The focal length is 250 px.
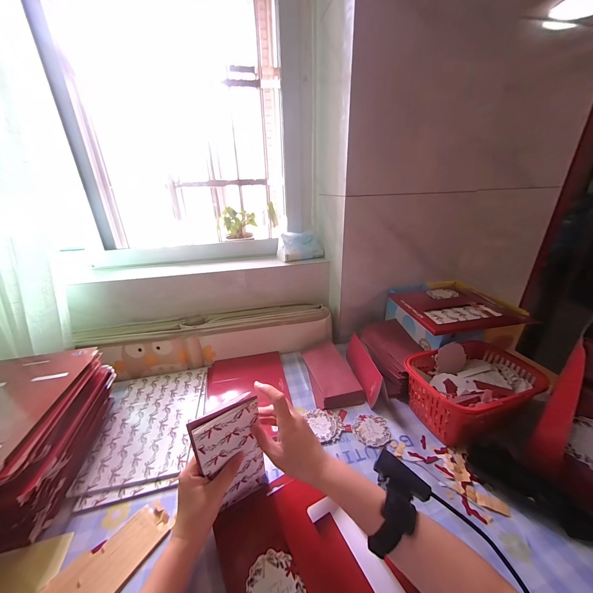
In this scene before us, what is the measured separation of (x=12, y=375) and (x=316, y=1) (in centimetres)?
110.4

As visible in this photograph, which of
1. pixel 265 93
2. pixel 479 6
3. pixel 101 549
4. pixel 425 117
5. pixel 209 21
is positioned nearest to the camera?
pixel 101 549

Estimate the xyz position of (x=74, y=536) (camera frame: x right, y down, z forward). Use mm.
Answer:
(-306, 331, 348)

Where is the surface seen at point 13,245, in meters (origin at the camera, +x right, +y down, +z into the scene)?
(-0.531, -0.095, 0.472)

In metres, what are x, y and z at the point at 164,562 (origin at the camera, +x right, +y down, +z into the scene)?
(-0.145, 0.292, 0.276)

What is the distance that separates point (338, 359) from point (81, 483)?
526 millimetres

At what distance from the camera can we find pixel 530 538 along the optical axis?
0.33m

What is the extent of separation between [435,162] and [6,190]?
1023 millimetres

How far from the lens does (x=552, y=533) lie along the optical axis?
33.6 centimetres

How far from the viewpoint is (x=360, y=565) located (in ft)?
1.03

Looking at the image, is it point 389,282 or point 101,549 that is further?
point 389,282

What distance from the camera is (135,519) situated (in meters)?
0.36

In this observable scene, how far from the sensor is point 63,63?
23.48 inches

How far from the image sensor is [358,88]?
530 mm

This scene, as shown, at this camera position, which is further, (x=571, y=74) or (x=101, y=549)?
(x=571, y=74)

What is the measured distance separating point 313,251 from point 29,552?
0.77 meters

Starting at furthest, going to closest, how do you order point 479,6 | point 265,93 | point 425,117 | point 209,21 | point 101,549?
point 265,93 > point 209,21 > point 425,117 > point 479,6 > point 101,549

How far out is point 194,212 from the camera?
1.02 meters

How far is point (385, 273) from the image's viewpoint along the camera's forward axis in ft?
2.43

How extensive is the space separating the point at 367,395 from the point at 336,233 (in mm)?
415

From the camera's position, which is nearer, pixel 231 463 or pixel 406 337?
pixel 231 463

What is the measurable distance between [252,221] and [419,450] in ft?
2.75

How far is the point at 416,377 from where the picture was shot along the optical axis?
18.30 inches
